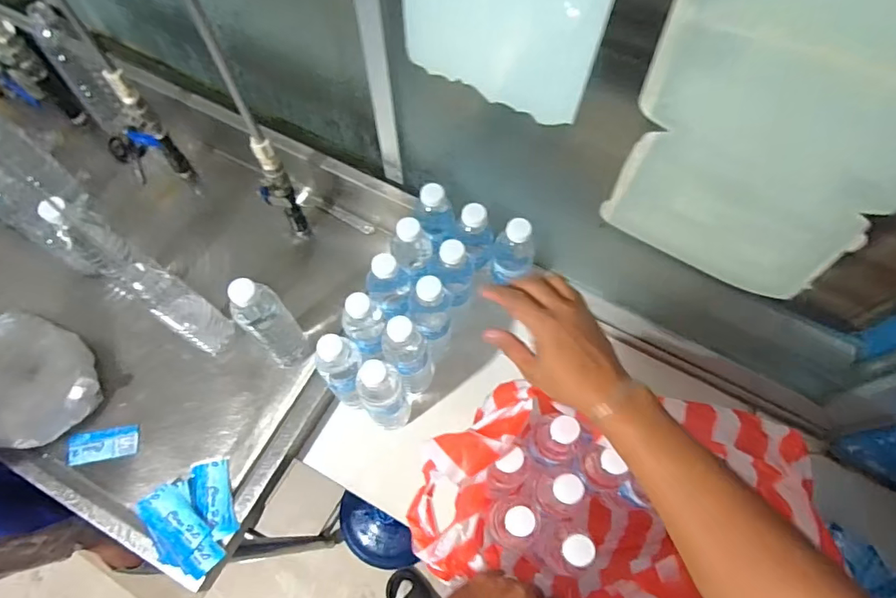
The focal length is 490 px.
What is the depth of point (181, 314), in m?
0.666
